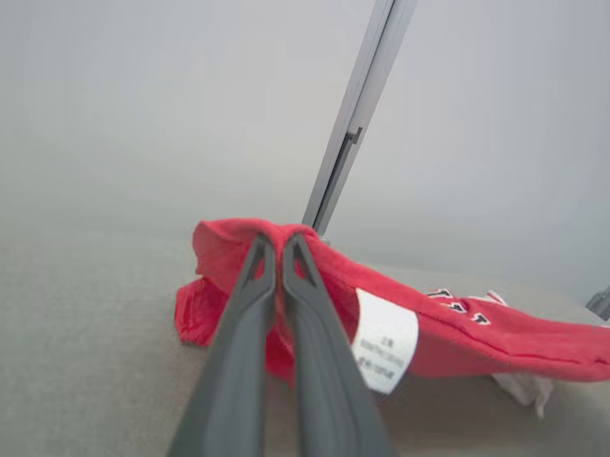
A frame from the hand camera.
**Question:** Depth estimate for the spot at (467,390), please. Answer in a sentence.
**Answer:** Measured from the camera, the spot at (467,390) is 28.2 cm away.

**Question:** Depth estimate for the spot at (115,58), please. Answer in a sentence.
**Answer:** Measured from the camera, the spot at (115,58) is 48.2 cm away.

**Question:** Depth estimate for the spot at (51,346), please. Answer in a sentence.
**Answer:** Measured from the camera, the spot at (51,346) is 20.4 cm away.

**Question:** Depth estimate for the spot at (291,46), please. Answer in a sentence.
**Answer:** Measured from the camera, the spot at (291,46) is 52.5 cm away.

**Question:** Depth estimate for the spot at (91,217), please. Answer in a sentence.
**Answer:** Measured from the camera, the spot at (91,217) is 61.0 cm away.

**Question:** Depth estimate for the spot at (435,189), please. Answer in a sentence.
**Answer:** Measured from the camera, the spot at (435,189) is 73.8 cm away.

